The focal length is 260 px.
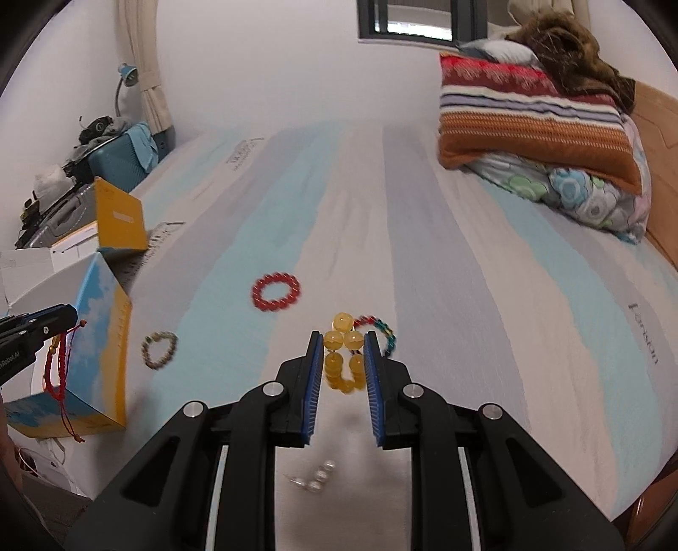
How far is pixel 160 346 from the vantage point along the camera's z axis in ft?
0.909

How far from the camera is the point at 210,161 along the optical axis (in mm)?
827

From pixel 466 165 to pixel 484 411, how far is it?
83.4 cm

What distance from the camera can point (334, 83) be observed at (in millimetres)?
876

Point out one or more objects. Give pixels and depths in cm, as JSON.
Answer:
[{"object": "striped bedsheet", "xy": [466, 296], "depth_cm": 33.8}]

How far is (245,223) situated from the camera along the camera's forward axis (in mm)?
506

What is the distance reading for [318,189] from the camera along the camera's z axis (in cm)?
60.9

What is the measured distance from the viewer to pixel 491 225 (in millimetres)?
489

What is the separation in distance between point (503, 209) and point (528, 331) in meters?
0.386

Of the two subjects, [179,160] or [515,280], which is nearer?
[515,280]

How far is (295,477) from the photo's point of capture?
18.2 centimetres

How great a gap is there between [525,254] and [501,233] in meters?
0.074

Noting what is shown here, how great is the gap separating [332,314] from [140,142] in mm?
1229

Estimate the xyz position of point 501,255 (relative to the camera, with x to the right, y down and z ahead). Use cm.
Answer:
(27.9, -3.7, 40.9)

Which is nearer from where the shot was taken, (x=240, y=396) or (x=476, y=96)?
(x=240, y=396)

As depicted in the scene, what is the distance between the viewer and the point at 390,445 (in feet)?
0.205

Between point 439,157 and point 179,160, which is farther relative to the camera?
point 179,160

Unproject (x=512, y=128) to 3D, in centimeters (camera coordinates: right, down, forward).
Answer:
(44.5, -39.6, 51.2)
